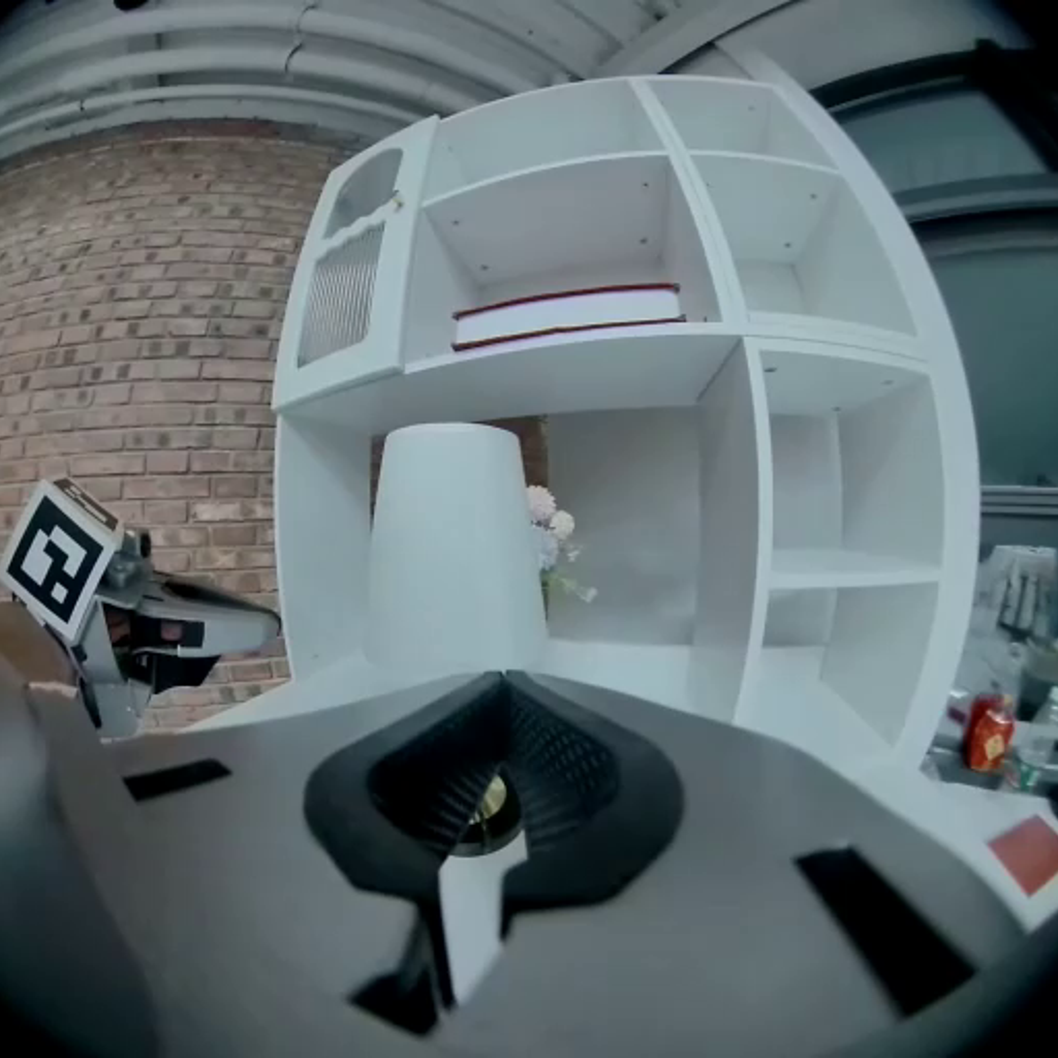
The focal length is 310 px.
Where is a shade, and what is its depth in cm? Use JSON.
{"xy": [449, 546], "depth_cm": 18.8}
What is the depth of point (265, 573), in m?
0.642
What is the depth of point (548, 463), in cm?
111.7
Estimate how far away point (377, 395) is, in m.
0.443
